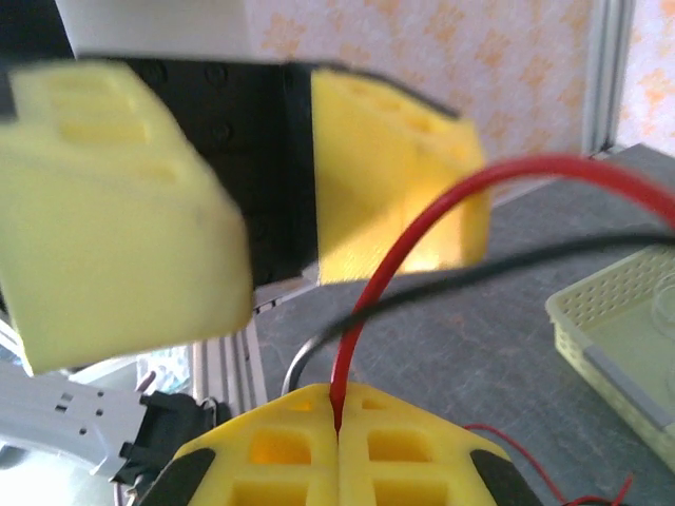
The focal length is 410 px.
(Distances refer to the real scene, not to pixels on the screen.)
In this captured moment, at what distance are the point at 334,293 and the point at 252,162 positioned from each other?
52.9 centimetres

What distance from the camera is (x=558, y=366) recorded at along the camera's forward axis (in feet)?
1.48

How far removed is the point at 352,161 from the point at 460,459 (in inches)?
2.61

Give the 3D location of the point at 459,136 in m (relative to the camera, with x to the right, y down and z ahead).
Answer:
(0.025, -0.024, 0.088)

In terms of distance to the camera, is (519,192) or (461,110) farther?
(519,192)

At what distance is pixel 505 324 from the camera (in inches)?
20.09

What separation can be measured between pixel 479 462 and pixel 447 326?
0.49m

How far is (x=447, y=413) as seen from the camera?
0.45 metres

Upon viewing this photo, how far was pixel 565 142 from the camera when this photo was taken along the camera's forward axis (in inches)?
29.16

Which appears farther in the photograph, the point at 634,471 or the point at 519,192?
the point at 519,192

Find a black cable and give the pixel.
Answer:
(507, 269)

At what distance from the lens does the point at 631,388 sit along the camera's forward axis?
33.4cm

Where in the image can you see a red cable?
[419,234]

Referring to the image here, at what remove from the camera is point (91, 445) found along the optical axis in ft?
1.14

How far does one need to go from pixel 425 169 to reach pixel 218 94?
0.07 metres

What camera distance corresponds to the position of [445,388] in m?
0.47

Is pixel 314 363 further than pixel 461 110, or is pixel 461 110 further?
pixel 461 110

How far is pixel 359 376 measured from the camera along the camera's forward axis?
0.52m

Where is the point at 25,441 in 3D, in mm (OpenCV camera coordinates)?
(-256, 155, 331)
